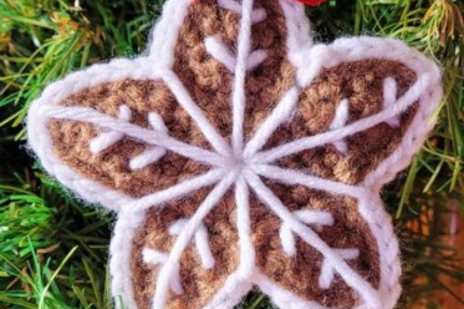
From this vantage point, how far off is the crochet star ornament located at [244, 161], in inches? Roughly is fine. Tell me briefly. Around 12 in.
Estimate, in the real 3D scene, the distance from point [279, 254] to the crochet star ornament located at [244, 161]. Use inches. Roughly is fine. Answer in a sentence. I get 1 in.
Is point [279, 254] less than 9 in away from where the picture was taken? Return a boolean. false
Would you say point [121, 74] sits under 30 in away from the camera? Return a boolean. true
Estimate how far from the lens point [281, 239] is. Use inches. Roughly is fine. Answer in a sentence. Point [281, 239] sits about 12 in away.
